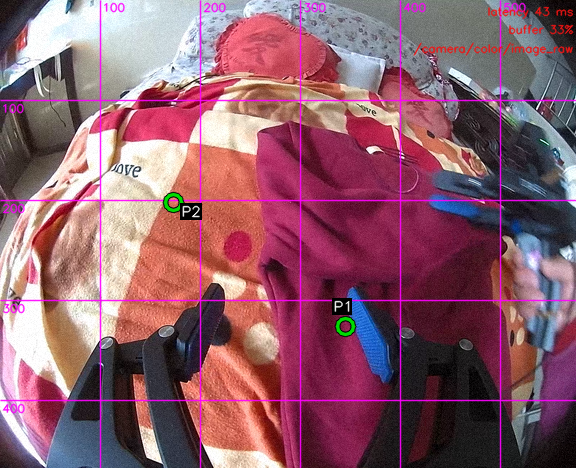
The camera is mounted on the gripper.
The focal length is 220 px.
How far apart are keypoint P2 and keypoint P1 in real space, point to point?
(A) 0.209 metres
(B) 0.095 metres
(A)

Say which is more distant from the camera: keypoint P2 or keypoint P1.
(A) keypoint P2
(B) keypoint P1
(A)

